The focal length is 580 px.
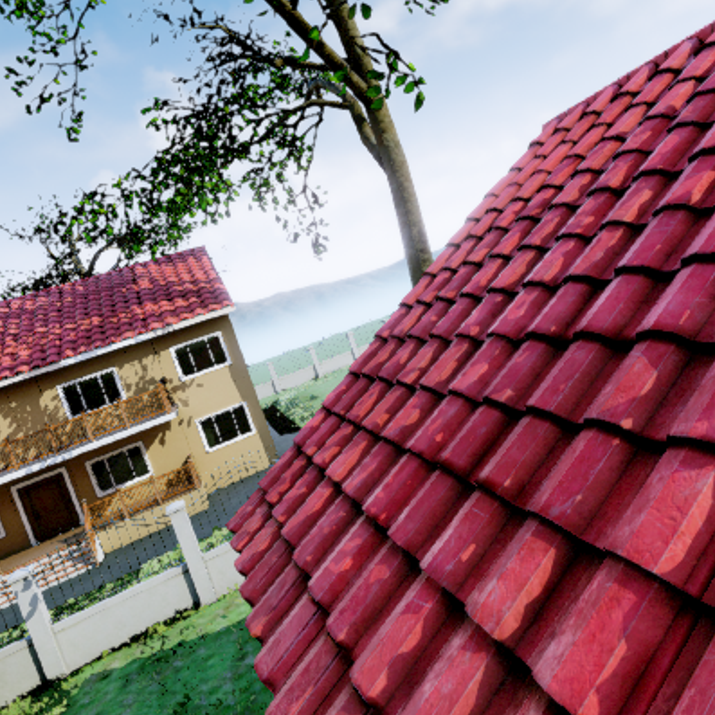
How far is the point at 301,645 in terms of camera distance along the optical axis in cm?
357

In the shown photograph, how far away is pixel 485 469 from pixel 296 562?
1846 mm

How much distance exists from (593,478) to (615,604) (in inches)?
22.5

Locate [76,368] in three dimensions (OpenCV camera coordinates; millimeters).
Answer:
(-10255, 247, 22685)

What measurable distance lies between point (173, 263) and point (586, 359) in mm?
26357

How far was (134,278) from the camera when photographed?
2652cm

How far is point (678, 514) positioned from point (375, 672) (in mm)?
1531

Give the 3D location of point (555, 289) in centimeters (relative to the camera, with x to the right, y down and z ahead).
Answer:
(142, -49, 394)

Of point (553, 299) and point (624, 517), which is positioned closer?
point (624, 517)

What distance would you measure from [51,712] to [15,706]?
1152 millimetres

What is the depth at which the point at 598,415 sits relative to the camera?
2.49m

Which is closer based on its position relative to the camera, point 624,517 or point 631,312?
point 624,517

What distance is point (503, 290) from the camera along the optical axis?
453 cm

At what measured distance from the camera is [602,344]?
9.64 feet

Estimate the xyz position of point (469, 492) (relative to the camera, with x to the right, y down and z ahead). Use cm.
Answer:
(63, 73, 321)

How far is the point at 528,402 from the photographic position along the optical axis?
308cm

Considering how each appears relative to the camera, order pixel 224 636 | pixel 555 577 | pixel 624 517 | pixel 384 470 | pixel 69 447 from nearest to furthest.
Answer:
1. pixel 624 517
2. pixel 555 577
3. pixel 384 470
4. pixel 224 636
5. pixel 69 447

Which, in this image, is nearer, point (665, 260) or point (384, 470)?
point (665, 260)

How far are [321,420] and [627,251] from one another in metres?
3.84

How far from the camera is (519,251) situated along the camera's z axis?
484cm

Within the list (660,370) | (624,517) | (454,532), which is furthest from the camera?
(454,532)

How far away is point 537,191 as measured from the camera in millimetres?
5506

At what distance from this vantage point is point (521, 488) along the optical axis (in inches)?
110
